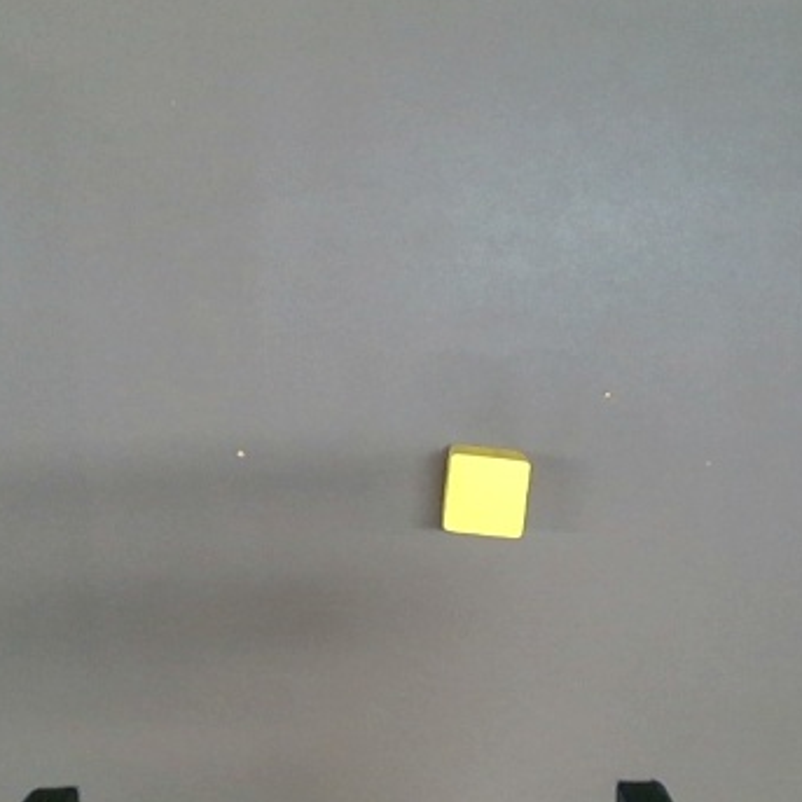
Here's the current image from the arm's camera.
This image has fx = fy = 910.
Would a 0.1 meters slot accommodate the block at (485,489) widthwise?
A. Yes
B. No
A. Yes
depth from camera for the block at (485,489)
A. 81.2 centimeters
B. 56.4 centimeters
B. 56.4 centimeters
